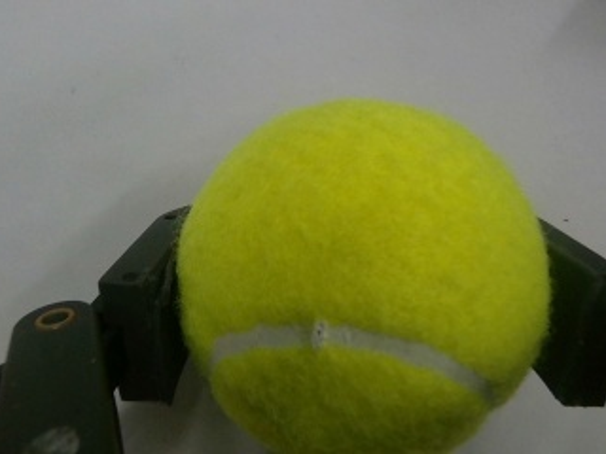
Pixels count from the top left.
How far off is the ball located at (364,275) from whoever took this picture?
1.7 in
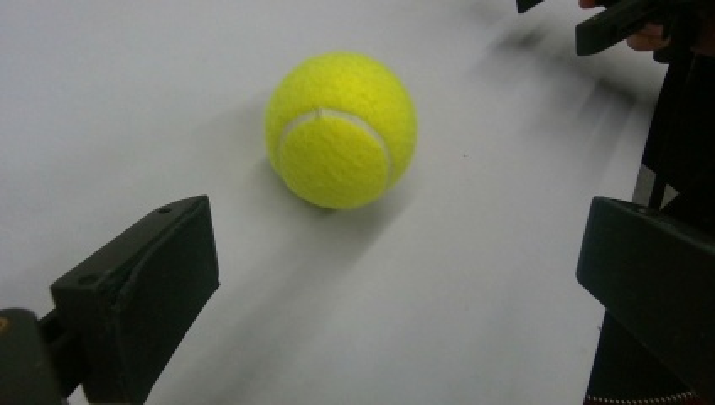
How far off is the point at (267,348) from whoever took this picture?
5.6 in
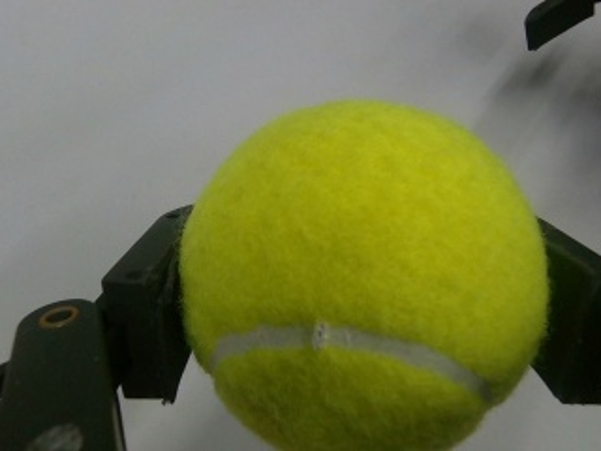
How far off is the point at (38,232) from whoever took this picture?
6.8 in
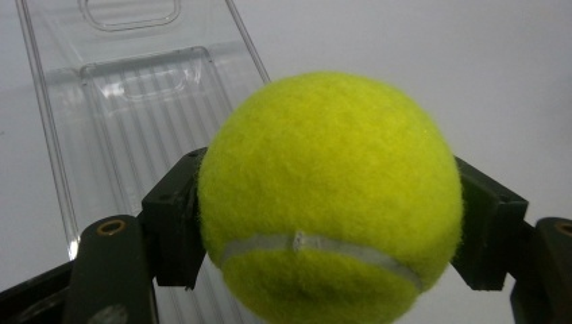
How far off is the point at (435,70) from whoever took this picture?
11.7 in
